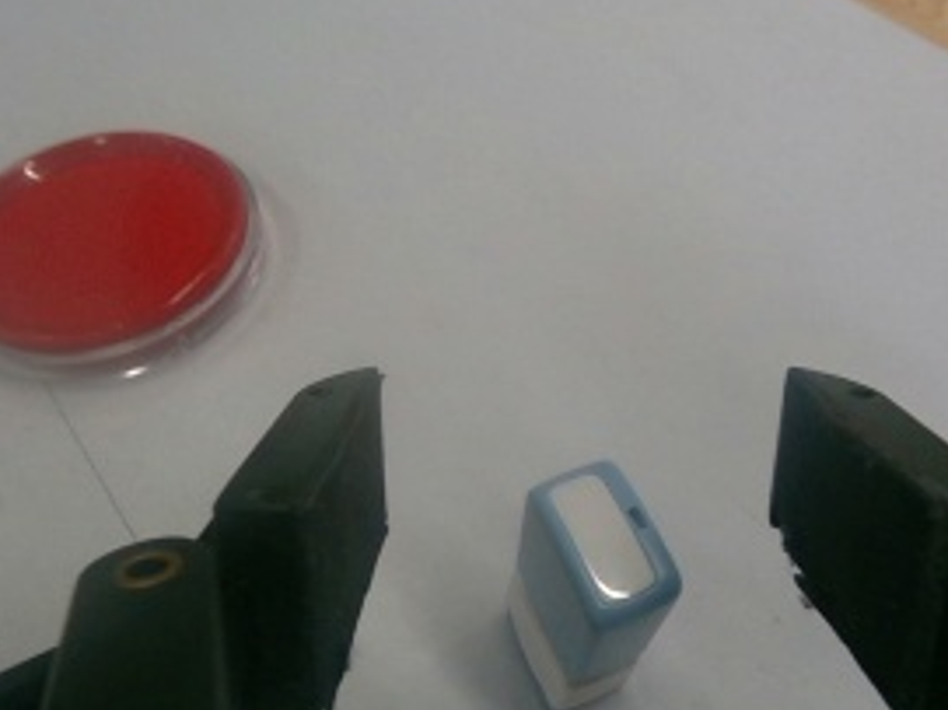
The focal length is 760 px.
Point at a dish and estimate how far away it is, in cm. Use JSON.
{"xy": [96, 243], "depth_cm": 19.7}
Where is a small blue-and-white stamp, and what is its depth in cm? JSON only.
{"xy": [596, 585], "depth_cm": 10.0}
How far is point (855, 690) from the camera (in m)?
0.151
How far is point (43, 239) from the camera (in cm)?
19.7
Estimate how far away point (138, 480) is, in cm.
17.4
